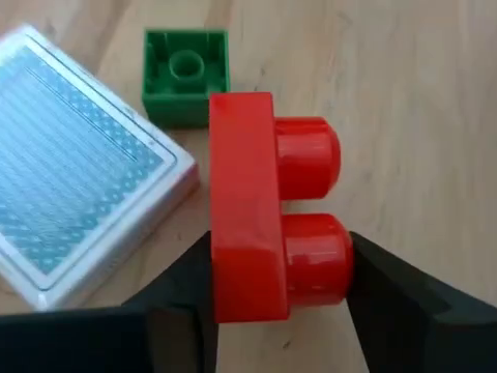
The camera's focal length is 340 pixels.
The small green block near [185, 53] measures 0.031 m across.
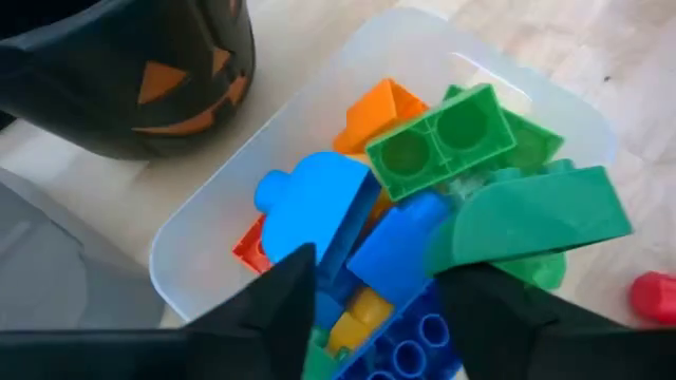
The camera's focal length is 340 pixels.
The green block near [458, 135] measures 0.030 m across.
